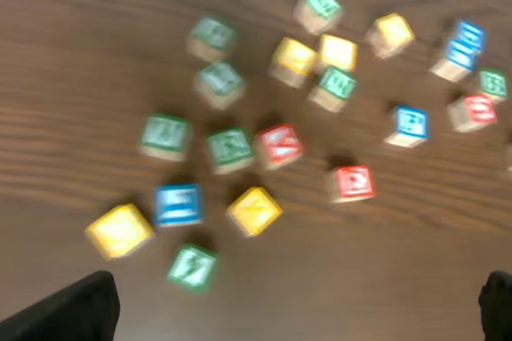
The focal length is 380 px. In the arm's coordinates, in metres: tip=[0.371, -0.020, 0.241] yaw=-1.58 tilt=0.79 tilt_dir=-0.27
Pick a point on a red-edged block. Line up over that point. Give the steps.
Red-edged block: at (278, 142)
Going straight down, the gripper lands at: (220, 281)
Offset right in the image ≈ 0.041 m
Offset up in the image ≈ 0.119 m
Image right, in the arm's axes = (cos(yaw), sin(yaw)) = (cos(-1.58), sin(-1.58)) = (-0.009, -1.000)
Image up, in the arm's axes = (-sin(yaw), cos(yaw)) = (1.000, -0.009)
Move = offset right × image right + offset up × image up = 0.041 × (-0.009, -1.000) + 0.119 × (1.000, -0.009) = (0.119, -0.042) m
Goal = tip + move = (0.371, -0.020) + (0.119, -0.042) = (0.490, -0.062) m
Length of the move = √(0.119² + (-0.042)²) = 0.126 m
Lined up before the move (within 0.02 m)? 0.126 ≥ 0.02, so no
